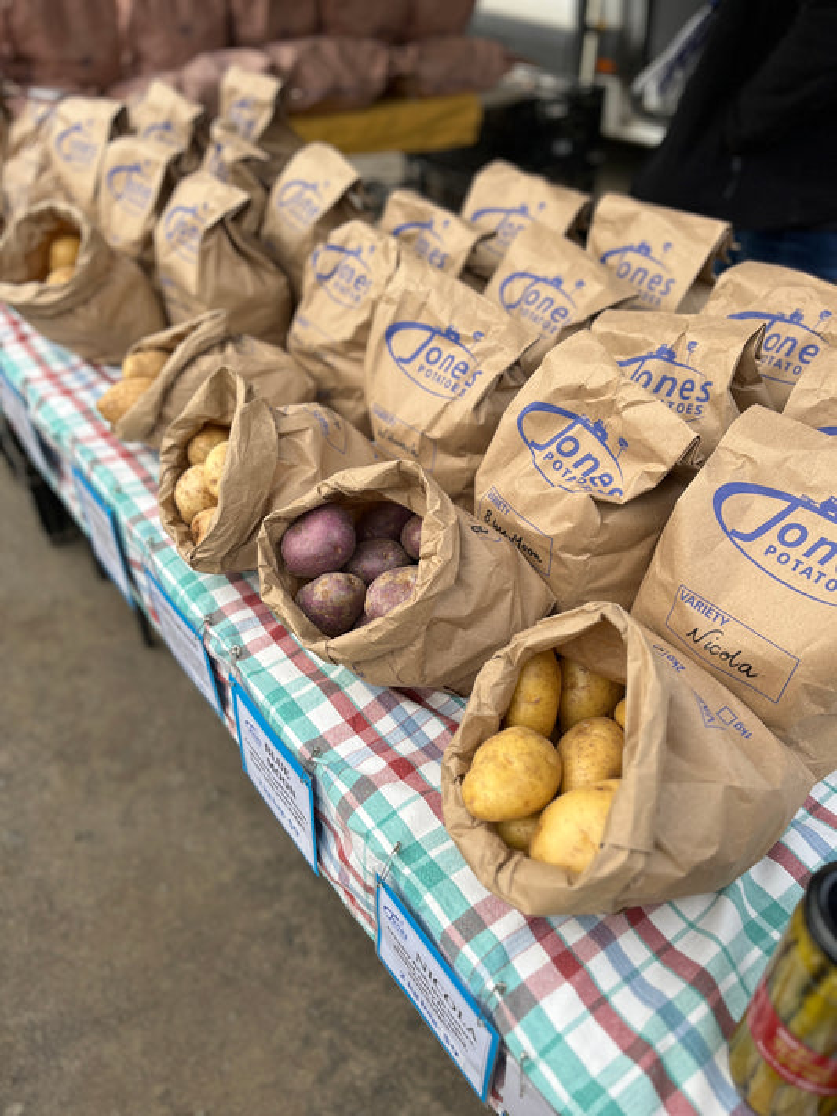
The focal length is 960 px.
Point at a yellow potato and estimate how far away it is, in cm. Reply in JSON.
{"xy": [511, 776], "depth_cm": 64.7}
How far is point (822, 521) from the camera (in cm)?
69.6
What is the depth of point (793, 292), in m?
0.910
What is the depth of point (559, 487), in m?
0.805
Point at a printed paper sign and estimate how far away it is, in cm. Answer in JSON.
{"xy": [435, 991], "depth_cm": 69.6}
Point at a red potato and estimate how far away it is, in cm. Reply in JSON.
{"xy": [319, 542], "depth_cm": 80.4}
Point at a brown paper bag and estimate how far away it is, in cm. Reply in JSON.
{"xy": [661, 788], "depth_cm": 61.0}
